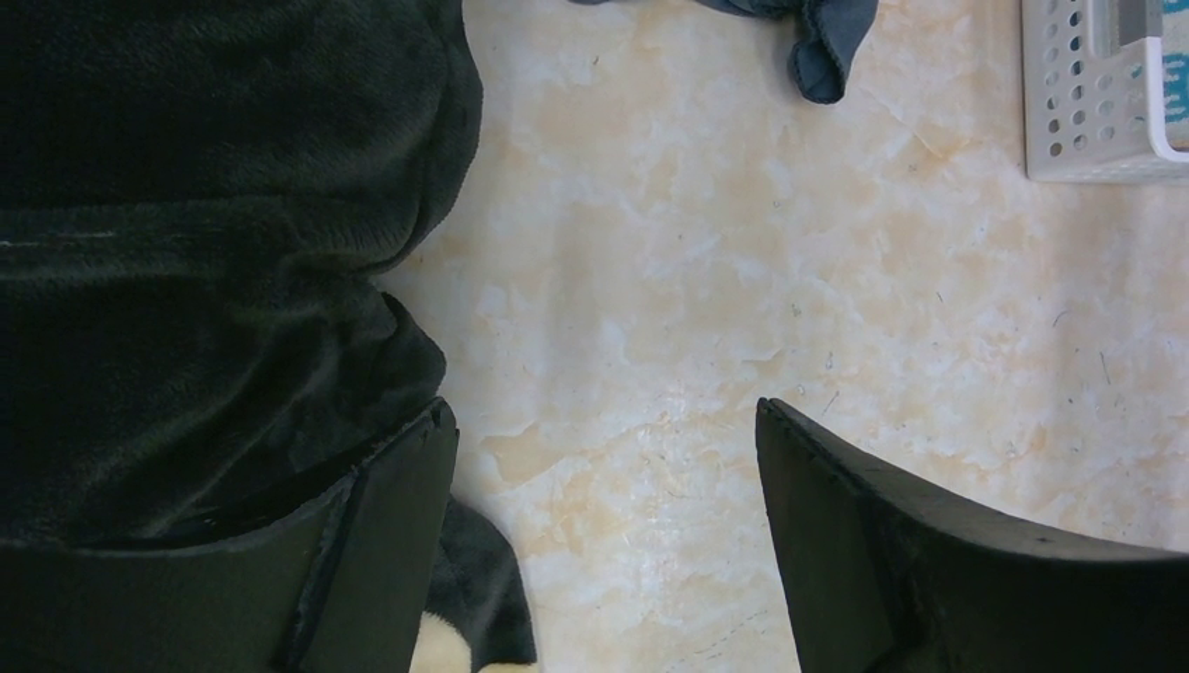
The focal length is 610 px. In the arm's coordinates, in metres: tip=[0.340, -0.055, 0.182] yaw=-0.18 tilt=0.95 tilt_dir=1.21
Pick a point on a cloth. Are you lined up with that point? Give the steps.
Cloth: pixel (815, 52)
Where the gripper would land if lowered vertically: (525, 391)
Offset right in the picture ~ 0.151 m
Offset up in the picture ~ 0.182 m
Picture right, in the arm's axes = (cos(yaw), sin(yaw)) = (cos(-0.18), sin(-0.18)) = (0.984, -0.179)
Picture up, in the arm's axes = (-sin(yaw), cos(yaw)) = (0.179, 0.984)
Move = offset right * picture right + offset up * picture up = 0.151 * (0.984, -0.179) + 0.182 * (0.179, 0.984) = (0.181, 0.152) m
Goal = tip + move = (0.340, -0.055) + (0.181, 0.152) = (0.521, 0.097) m
Length of the move = sqrt(0.181**2 + 0.152**2) = 0.236 m
Lined up (within 0.02 m)? 0.236 >= 0.02, so no
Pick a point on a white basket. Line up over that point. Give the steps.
White basket: pixel (1091, 91)
Where the gripper would land if lowered vertically: (525, 391)
Offset right in the picture ~ 0.323 m
Offset up in the picture ~ 0.174 m
Picture right, in the arm's axes = (cos(yaw), sin(yaw)) = (cos(-0.18), sin(-0.18)) = (0.984, -0.179)
Picture up, in the arm's axes = (-sin(yaw), cos(yaw)) = (0.179, 0.984)
Move = offset right * picture right + offset up * picture up = 0.323 * (0.984, -0.179) + 0.174 * (0.179, 0.984) = (0.349, 0.113) m
Goal = tip + move = (0.340, -0.055) + (0.349, 0.113) = (0.689, 0.058) m
Length of the move = sqrt(0.349**2 + 0.113**2) = 0.367 m
Already lined up (within 0.02 m)? 0.367 >= 0.02, so no
